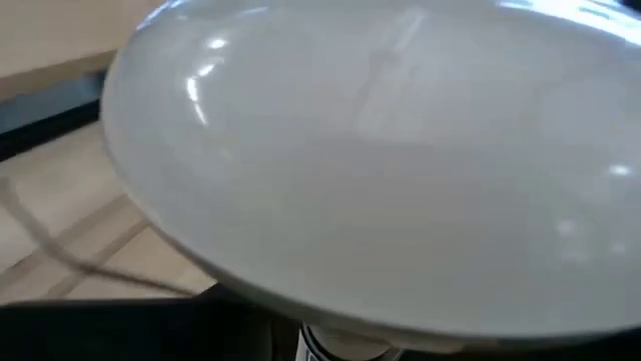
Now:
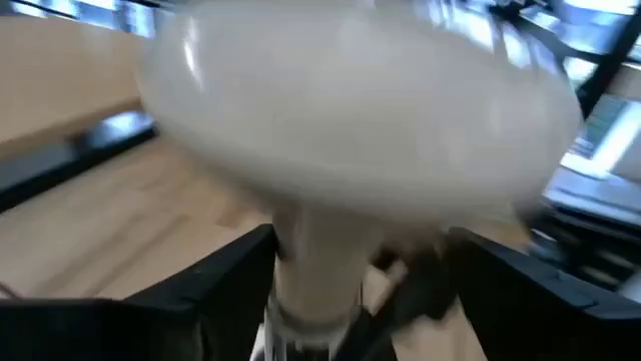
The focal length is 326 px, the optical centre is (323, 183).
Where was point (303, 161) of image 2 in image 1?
moved
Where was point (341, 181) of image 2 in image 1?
moved
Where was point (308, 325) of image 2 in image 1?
moved
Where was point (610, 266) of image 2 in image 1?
out of view
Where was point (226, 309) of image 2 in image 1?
on the gripper
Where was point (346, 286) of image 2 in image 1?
moved
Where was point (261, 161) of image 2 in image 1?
moved
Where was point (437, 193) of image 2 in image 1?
moved
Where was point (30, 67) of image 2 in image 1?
out of view
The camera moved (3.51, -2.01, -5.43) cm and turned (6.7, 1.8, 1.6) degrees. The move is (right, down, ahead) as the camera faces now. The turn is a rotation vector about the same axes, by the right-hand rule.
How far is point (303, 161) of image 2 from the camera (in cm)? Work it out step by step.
In image 1: it moved, so can't triangulate
Depth ≈ 6.8 cm
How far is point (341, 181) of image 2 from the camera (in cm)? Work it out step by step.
In image 1: it moved, so can't triangulate
Depth ≈ 6.8 cm
